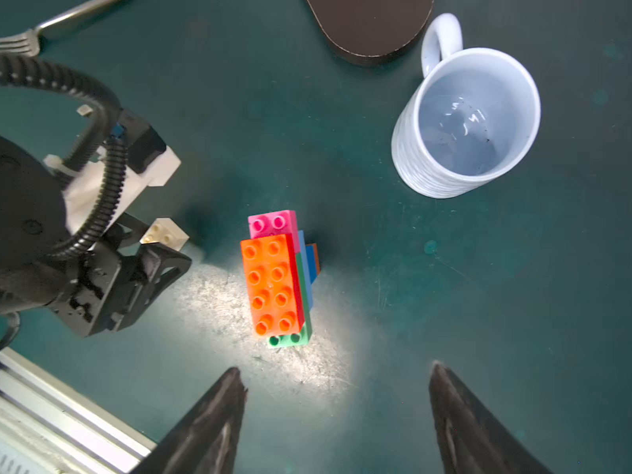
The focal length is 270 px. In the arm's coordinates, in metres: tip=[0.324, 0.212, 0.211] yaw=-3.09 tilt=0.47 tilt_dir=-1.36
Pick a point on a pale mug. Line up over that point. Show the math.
Pale mug: pixel (465, 132)
Where the gripper would land: (344, 282)
Gap right in the picture ≈ 0.124 m
Gap up in the picture ≈ 0.150 m
Picture right, in the arm's axes = (cos(yaw), sin(yaw)) = (cos(-3.09), sin(-3.09)) = (-0.999, -0.052)
Picture up, in the arm's axes = (-sin(yaw), cos(yaw)) = (0.052, -0.999)
Move = gap right · picture right + gap up · picture up = 0.124 · (-0.999, -0.052) + 0.150 · (0.052, -0.999) = (-0.116, -0.156) m
Goal = tip + move = (0.324, 0.212) + (-0.116, -0.156) = (0.208, 0.056) m
Length of the move = √((-0.116)² + (-0.156)²) = 0.194 m
Lined up before the move (within 0.02 m)? 0.194 ≥ 0.02, so no
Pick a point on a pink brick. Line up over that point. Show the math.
Pink brick: pixel (267, 224)
Where the gripper would land: (344, 282)
Gap right in the picture ≈ -0.056 m
Gap up in the picture ≈ 0.057 m
Picture right, in the arm's axes = (cos(yaw), sin(yaw)) = (cos(-3.09), sin(-3.09)) = (-0.999, -0.052)
Picture up, in the arm's axes = (-sin(yaw), cos(yaw)) = (0.052, -0.999)
Move = gap right · picture right + gap up · picture up = -0.056 · (-0.999, -0.052) + 0.057 · (0.052, -0.999) = (0.059, -0.054) m
Goal = tip + move = (0.324, 0.212) + (0.059, -0.054) = (0.383, 0.158) m
Length of the move = √(0.059² + (-0.054)²) = 0.080 m
Lined up before the move (within 0.02 m)? 0.080 ≥ 0.02, so no
